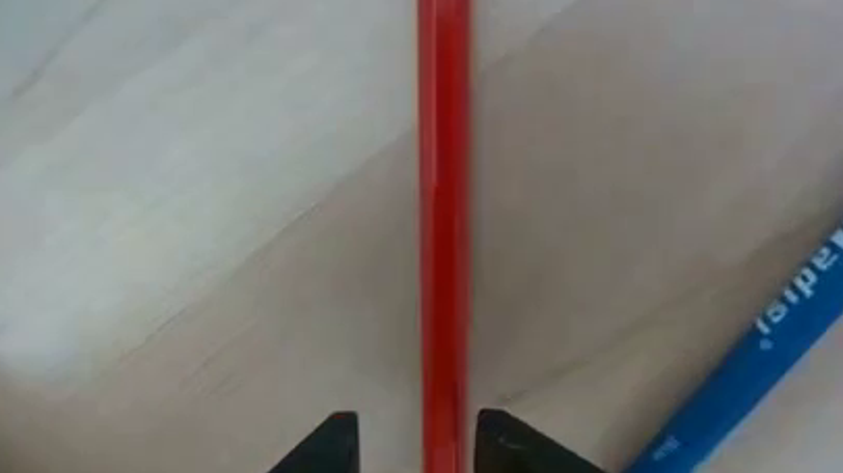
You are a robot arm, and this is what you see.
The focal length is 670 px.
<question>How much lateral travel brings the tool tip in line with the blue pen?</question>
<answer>0.057 meters right</answer>
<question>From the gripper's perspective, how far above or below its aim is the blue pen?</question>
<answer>0.026 meters up</answer>
